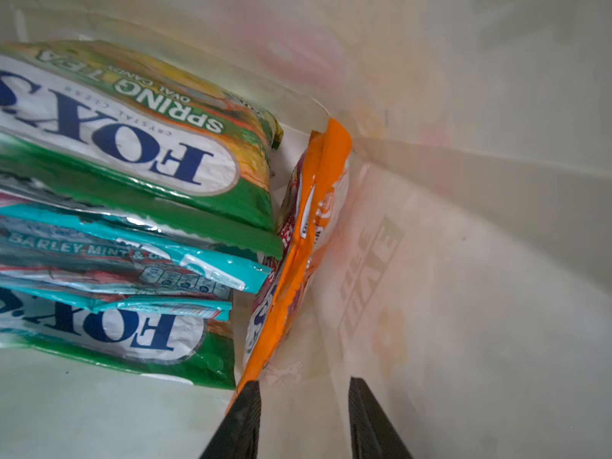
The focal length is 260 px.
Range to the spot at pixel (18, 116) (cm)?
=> 8.7 cm.
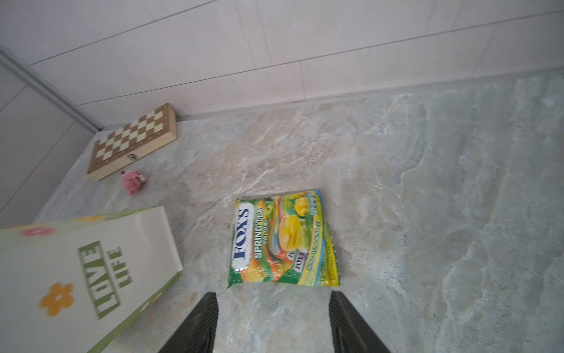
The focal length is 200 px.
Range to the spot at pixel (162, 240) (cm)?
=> 31.2 cm.
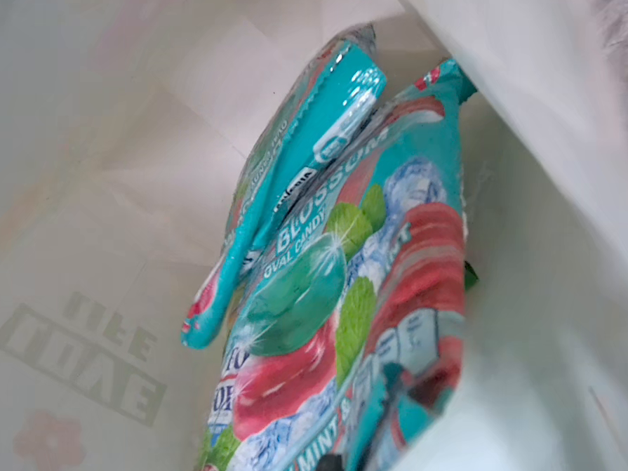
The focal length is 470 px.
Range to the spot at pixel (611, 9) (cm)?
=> 21.9 cm.
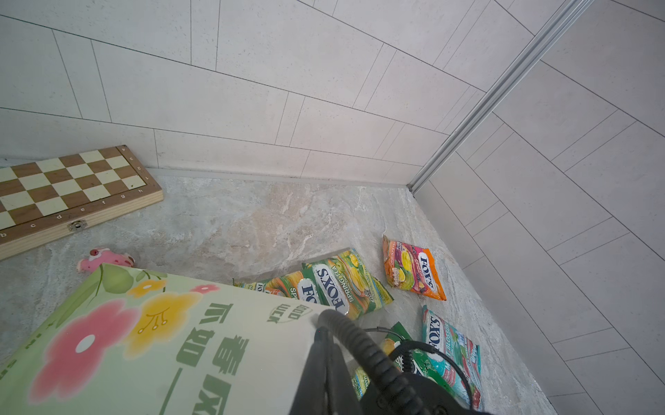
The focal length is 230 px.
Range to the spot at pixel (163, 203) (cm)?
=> 43.2 cm.
